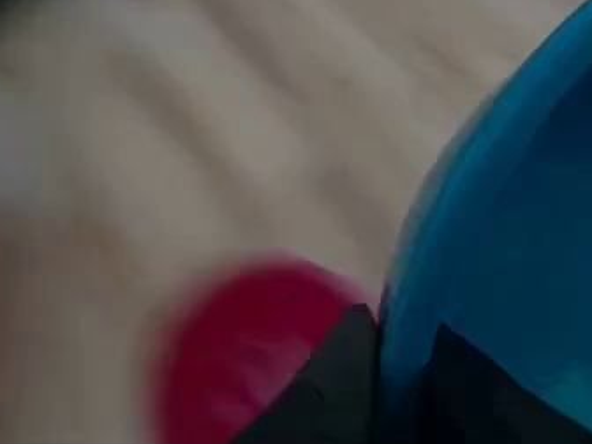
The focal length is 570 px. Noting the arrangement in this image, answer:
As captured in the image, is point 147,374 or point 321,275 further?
point 147,374

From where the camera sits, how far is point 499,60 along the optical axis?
33.2 cm

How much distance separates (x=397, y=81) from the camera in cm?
35.1

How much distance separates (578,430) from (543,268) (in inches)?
2.34

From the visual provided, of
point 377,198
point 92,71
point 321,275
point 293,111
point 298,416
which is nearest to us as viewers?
point 298,416

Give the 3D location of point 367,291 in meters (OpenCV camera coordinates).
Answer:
(0.039, 0.038, 0.308)

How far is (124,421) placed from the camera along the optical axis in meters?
0.331

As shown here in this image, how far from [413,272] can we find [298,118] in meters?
0.295

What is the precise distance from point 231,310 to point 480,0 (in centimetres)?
24.3

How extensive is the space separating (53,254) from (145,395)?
0.127 meters

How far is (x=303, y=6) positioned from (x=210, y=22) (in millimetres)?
73

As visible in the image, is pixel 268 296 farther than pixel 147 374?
No

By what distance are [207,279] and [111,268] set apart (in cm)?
7.1

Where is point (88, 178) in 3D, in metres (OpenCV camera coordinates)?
(-0.145, -0.030, 0.410)

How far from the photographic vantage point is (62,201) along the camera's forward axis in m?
0.411

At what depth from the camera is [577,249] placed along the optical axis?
115 millimetres

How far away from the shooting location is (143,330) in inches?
13.73

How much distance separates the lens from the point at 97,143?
0.420m

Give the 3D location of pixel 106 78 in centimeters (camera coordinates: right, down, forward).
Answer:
(-14.3, -10.9, 44.3)

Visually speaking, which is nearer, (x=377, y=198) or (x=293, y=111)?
(x=377, y=198)

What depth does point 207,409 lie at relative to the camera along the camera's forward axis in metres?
0.274

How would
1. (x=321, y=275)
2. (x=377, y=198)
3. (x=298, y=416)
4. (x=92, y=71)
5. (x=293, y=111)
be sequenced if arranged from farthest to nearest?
1. (x=92, y=71)
2. (x=293, y=111)
3. (x=377, y=198)
4. (x=321, y=275)
5. (x=298, y=416)

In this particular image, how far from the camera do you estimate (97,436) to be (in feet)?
1.094
